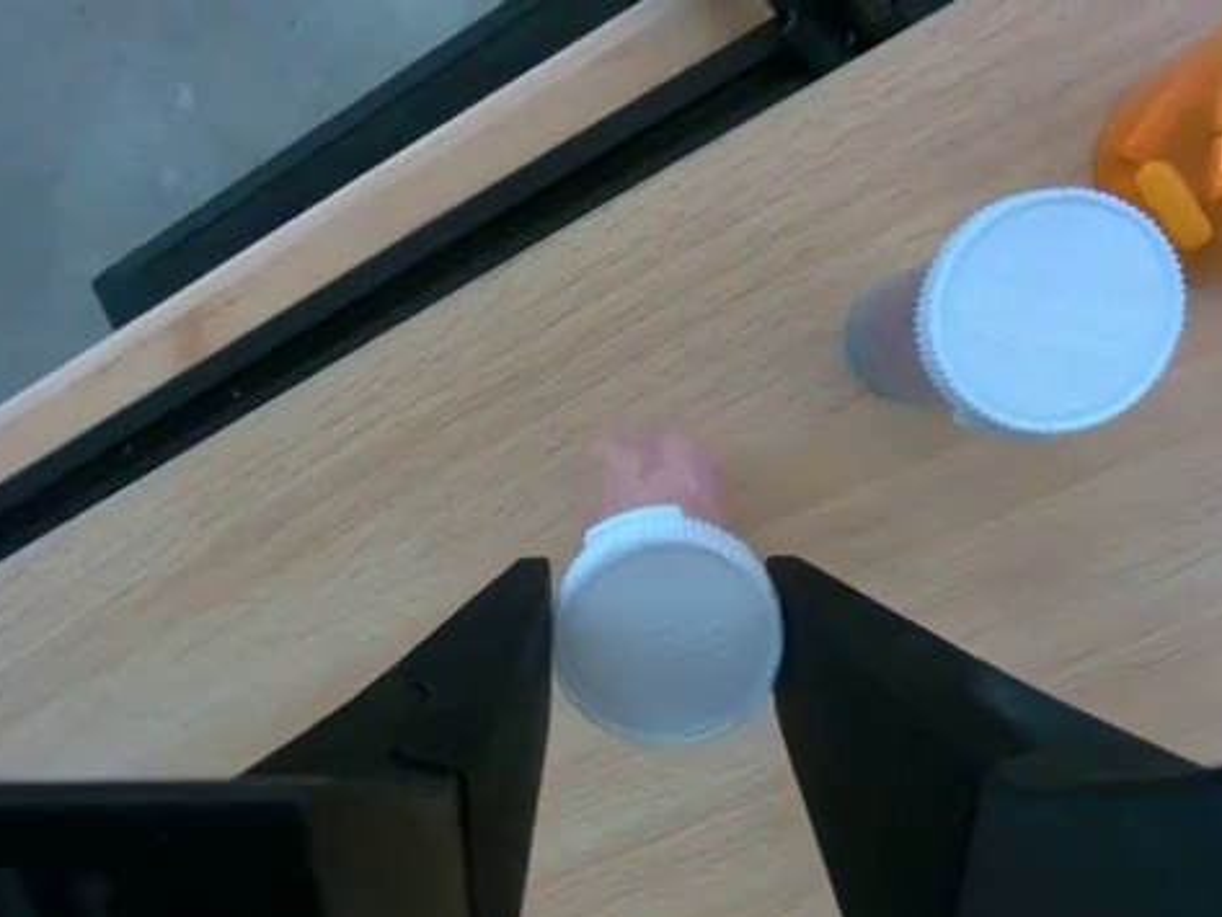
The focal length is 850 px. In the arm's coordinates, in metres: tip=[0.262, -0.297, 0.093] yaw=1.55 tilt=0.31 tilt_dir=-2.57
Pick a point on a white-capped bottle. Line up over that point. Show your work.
White-capped bottle: at (665, 623)
Where the gripper would land: (679, 602)
Gap right in the picture ≈ 0.000 m
Gap up in the picture ≈ 0.003 m
Picture right, in the arm's axes = (cos(yaw), sin(yaw)) = (cos(1.55), sin(1.55)) = (0.021, 1.000)
Picture up, in the arm's axes = (-sin(yaw), cos(yaw)) = (-1.000, 0.021)
Move = gap right × picture right + gap up × picture up = 0.000 × (0.021, 1.000) + 0.003 × (-1.000, 0.021) = (-0.003, 0.000) m
Goal = tip + move = (0.262, -0.297) + (-0.003, 0.000) = (0.259, -0.297) m
Length of the move = √((-0.003)² + 0.000²) = 0.003 m
Lined up before the move (within 0.02 m)? 0.003 < 0.02, so yes
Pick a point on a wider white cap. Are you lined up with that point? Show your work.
Wider white cap: at (1052, 308)
Where the gripper would land: (679, 602)
Gap right in the picture ≈ 0.040 m
Gap up in the picture ≈ 0.037 m
Picture right, in the arm's axes = (cos(yaw), sin(yaw)) = (cos(1.55), sin(1.55)) = (0.021, 1.000)
Picture up, in the arm's axes = (-sin(yaw), cos(yaw)) = (-1.000, 0.021)
Move = gap right × picture right + gap up × picture up = 0.040 × (0.021, 1.000) + 0.037 × (-1.000, 0.021) = (-0.036, 0.041) m
Goal = tip + move = (0.262, -0.297) + (-0.036, 0.041) = (0.226, -0.256) m
Length of the move = √((-0.036)² + 0.041²) = 0.055 m
Lined up (within 0.02 m)? 0.055 ≥ 0.02, so no
